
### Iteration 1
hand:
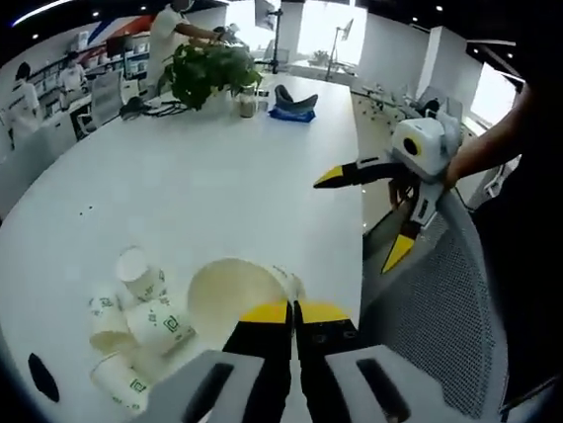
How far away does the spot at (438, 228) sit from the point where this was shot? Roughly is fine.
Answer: Approx. 26 centimetres.
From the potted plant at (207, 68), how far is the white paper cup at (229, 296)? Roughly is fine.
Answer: Approx. 71 centimetres.
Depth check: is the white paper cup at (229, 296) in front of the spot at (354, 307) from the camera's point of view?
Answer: Yep.

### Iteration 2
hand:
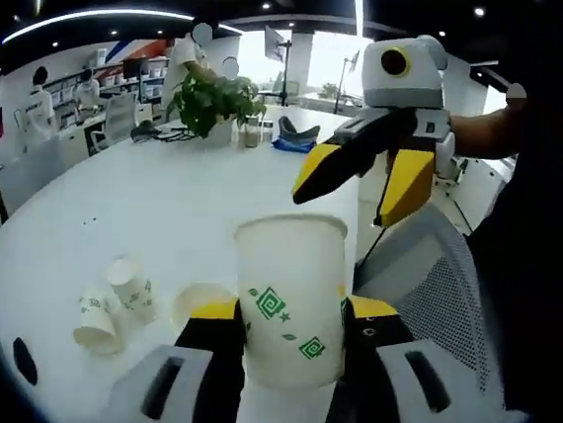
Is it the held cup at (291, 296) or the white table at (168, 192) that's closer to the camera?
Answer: The held cup.
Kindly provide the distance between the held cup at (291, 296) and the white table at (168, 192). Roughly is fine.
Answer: Approx. 52 centimetres.

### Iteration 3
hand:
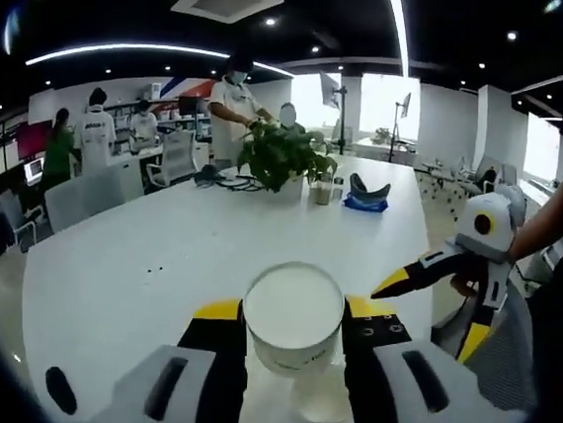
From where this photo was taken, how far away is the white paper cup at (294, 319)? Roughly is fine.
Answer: Approx. 9 centimetres.
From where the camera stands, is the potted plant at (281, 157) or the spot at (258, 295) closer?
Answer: The spot at (258, 295).

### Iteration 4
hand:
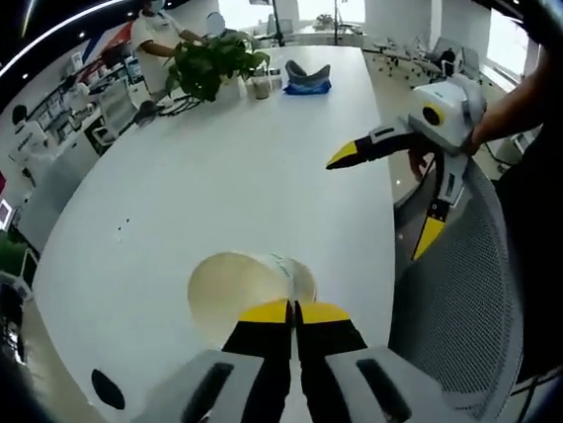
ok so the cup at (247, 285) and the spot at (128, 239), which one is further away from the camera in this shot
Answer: The spot at (128, 239).
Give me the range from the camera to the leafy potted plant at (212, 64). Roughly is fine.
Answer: Approx. 53 centimetres.
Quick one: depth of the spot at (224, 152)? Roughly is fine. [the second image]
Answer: Approx. 74 centimetres.
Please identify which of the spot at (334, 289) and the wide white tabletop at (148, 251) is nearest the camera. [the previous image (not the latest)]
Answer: The spot at (334, 289).
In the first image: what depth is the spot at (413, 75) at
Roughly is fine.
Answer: Approx. 359 centimetres.
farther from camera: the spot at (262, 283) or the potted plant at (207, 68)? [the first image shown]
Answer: The potted plant at (207, 68).
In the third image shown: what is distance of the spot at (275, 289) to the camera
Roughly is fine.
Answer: Approx. 10 centimetres.
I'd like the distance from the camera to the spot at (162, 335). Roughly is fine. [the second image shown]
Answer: Approx. 22 centimetres.
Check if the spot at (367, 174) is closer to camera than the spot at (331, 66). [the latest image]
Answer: Yep.
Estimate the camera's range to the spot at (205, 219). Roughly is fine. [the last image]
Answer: Approx. 40 centimetres.
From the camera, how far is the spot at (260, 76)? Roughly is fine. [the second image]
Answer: Approx. 474 centimetres.
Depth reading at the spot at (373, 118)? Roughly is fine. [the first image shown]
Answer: Approx. 347 centimetres.
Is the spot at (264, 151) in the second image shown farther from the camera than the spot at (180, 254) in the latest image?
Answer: Yep.
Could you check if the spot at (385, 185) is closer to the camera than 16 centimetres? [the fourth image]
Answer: Nope.
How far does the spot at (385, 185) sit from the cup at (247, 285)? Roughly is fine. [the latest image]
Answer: Approx. 37 centimetres.
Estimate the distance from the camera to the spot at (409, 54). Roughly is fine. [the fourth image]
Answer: Approx. 256 centimetres.
